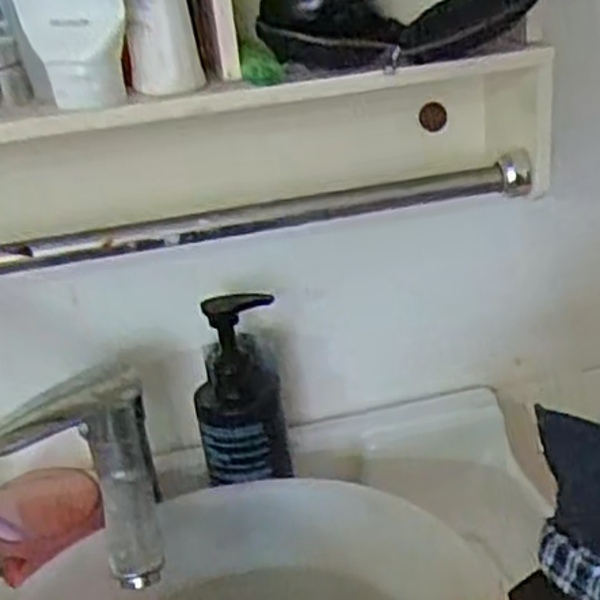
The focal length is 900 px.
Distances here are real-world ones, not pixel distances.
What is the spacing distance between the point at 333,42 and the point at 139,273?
20.3 centimetres

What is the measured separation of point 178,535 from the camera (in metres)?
0.611

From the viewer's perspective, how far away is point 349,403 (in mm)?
726

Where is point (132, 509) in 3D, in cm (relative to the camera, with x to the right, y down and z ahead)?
(-10.6, 13.4, 57.0)

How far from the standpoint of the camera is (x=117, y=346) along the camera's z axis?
0.662m

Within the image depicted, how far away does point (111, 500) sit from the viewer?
0.576 meters

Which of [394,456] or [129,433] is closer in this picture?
[129,433]

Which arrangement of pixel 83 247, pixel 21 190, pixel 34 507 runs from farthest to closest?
pixel 34 507
pixel 21 190
pixel 83 247

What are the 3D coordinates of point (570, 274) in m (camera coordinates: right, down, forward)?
(0.227, -0.021, 0.746)

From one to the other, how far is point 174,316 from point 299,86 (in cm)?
19.9

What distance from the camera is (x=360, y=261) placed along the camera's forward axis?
0.665m

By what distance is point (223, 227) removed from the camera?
1.853 feet

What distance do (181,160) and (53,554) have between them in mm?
272

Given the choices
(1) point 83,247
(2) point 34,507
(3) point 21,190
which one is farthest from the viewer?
(2) point 34,507

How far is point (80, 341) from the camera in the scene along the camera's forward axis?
653 mm

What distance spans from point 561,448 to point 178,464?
40.2 centimetres

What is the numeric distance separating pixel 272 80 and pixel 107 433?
0.238 meters

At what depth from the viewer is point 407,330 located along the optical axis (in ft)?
2.345

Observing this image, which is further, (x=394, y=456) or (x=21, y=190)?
(x=394, y=456)

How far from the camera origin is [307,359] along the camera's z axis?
700 millimetres

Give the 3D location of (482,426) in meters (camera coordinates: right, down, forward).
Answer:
(0.151, 0.105, 0.724)

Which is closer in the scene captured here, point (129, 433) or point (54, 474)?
point (129, 433)

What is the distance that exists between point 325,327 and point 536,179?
192mm
